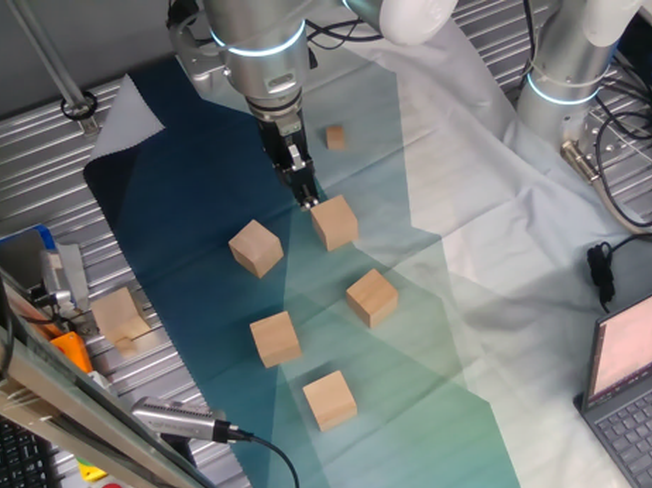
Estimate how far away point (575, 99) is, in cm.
107.5
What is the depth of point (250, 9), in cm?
62.7
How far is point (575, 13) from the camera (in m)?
0.926
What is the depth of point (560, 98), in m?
1.070
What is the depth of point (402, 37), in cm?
64.0
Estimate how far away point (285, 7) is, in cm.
64.9
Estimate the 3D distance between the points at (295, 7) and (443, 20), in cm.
15.2
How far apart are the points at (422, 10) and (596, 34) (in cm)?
42.4
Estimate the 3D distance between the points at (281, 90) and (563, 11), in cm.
46.1
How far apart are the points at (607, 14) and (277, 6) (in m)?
0.496
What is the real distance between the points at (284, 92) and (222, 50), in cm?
8.1
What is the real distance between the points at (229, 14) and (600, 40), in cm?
57.2
